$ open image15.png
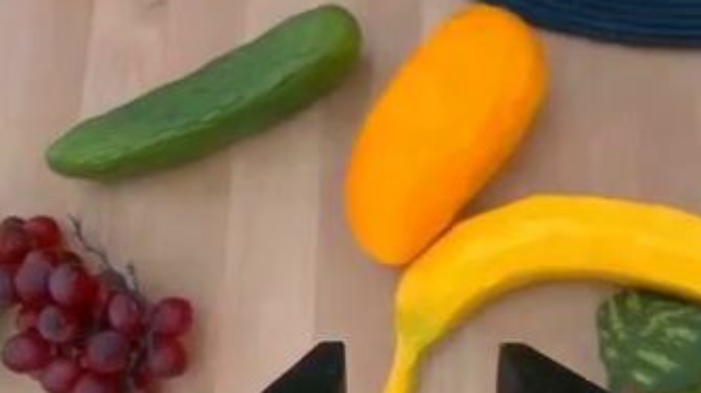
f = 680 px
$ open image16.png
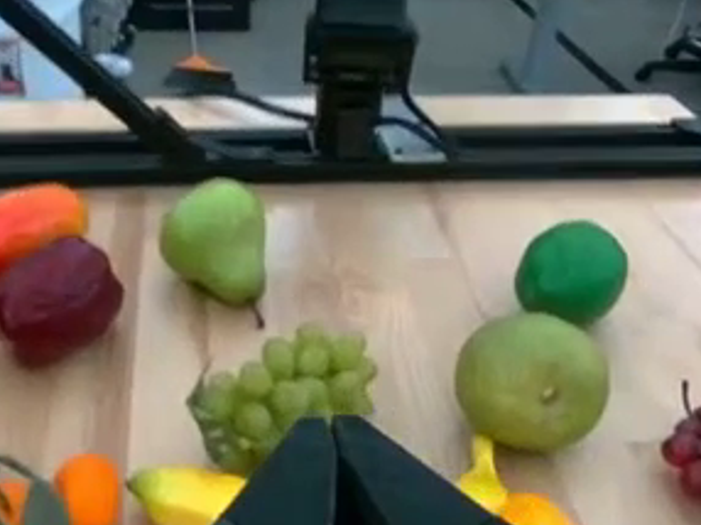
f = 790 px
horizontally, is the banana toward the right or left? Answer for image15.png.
Right.

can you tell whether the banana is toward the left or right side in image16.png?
Left.

